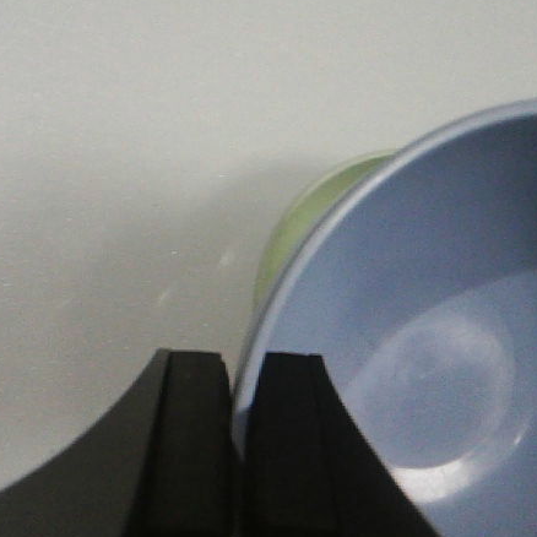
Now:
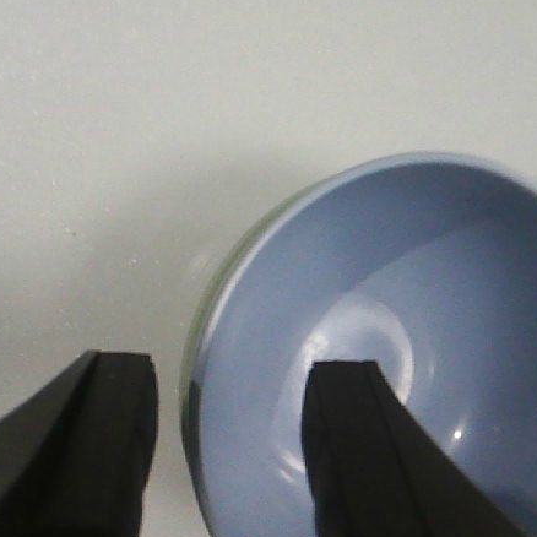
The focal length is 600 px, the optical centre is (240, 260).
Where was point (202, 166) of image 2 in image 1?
[247, 159]
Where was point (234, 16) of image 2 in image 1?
[269, 54]
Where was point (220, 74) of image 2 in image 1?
[259, 94]
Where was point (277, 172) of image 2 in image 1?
[300, 165]
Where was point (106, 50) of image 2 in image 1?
[178, 76]
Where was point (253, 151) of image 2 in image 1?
[283, 150]
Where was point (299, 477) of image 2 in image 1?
hidden
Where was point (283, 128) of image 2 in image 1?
[304, 134]
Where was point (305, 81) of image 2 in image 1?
[320, 101]
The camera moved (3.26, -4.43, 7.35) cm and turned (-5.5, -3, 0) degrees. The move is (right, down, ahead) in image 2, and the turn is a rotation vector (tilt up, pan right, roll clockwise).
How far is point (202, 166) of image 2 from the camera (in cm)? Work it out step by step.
Same point in image 1: (247, 159)
Lens distortion: small
With the camera's turn undone = (247, 159) rotated by (5.5, 3, 0) degrees = (279, 98)
Parallax in x = 279 - 202 = 77 px
Pixels from centre = 279 - 240 = 39 px
Depth = (focal length × move right - pixels from centre × move ahead) / parallax = (600 × 3.26 - 39 × 7.35) / 77 = (1956 - 286.65) / 77 = 1669.35 / 77 = 21.7 cm
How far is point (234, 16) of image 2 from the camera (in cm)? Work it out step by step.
Same point in image 1: (269, 54)
Lens distortion: small
With the camera's turn undone = (269, 54) rotated by (5.5, 3, 0) degrees = (302, -14)
Parallax in x = 302 - 234 = 68 px
Pixels from centre = 302 - 240 = 62 px
Depth = (focal length × move right - pixels from centre × move ahead) / parallax = (600 × 3.26 - 62 × 7.35) / 68 = (1956 - 455.7) / 68 = 1500.3 / 68 = 22.1 cm
